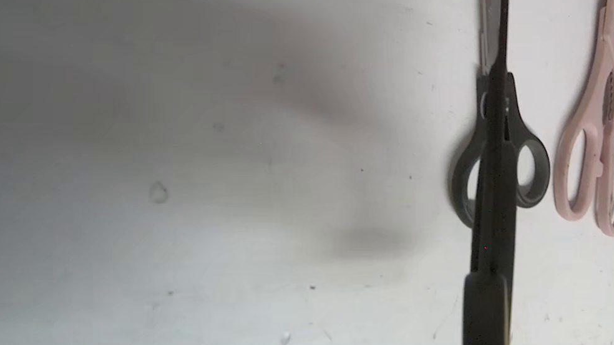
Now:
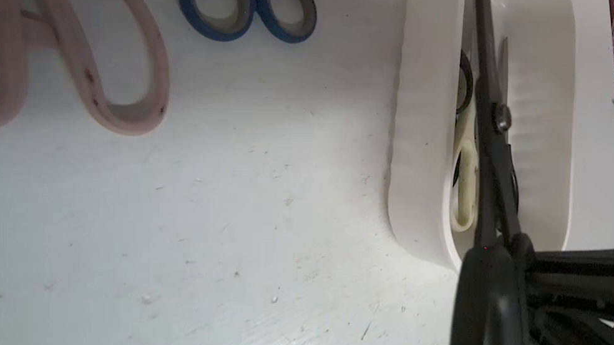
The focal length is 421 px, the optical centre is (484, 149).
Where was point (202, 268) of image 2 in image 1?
[602, 332]
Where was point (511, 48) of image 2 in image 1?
out of view
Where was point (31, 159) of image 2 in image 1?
[574, 239]
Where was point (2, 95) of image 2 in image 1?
[580, 201]
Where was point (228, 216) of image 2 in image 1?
out of view
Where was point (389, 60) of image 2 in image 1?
out of view
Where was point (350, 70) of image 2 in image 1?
out of view
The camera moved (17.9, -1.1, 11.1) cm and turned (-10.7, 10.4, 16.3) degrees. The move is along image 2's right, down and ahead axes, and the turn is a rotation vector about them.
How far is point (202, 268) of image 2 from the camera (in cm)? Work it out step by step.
Same point in image 1: (602, 332)
Lens distortion: small, but non-square pixels can throw off triangulation
Estimated depth ≈ 19.7 cm
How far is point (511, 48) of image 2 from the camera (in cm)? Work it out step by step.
Same point in image 1: out of view, so can't triangulate
Estimated depth ≈ 39.7 cm
